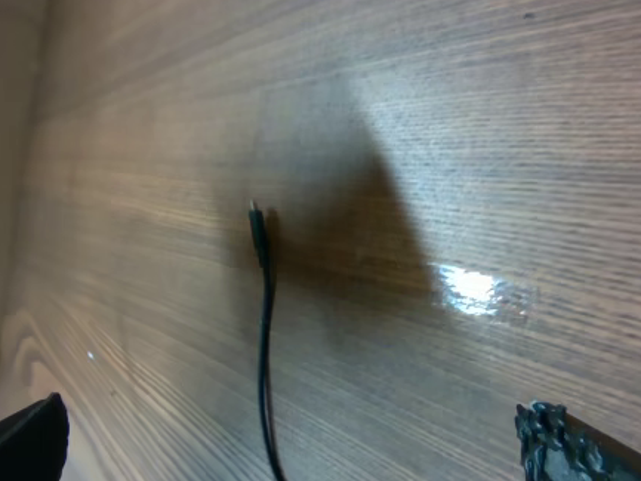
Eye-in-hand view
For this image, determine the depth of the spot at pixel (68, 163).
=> Its depth is about 58.2 centimeters.
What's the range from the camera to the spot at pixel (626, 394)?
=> It's roughly 16.0 centimeters from the lens.
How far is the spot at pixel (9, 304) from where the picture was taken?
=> 72.0 centimeters or so.
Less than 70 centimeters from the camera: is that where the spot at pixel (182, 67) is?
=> Yes.
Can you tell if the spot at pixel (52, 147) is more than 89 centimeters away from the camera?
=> No.
